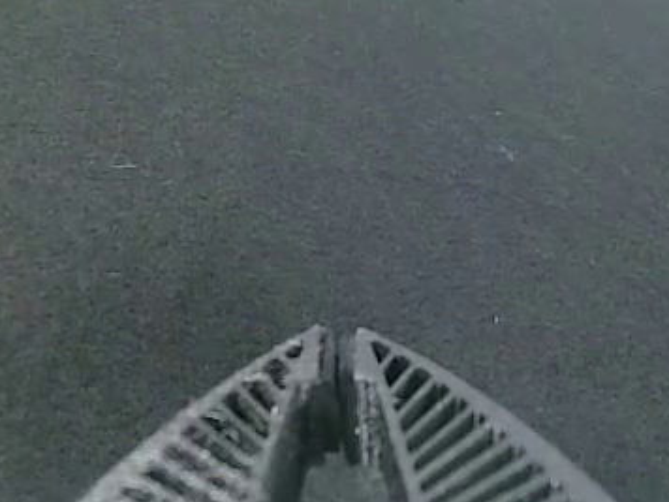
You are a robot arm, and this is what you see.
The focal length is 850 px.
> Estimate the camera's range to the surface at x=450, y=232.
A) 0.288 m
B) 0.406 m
A) 0.288 m
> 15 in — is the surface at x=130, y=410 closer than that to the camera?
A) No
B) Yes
B) Yes
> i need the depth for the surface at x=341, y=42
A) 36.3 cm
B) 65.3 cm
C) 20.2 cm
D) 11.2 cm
A) 36.3 cm
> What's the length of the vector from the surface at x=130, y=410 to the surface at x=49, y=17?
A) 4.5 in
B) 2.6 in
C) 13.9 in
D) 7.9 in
D) 7.9 in
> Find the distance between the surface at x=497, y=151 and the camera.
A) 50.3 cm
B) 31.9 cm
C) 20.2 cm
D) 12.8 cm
B) 31.9 cm
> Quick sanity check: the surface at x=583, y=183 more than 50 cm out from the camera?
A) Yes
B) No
B) No
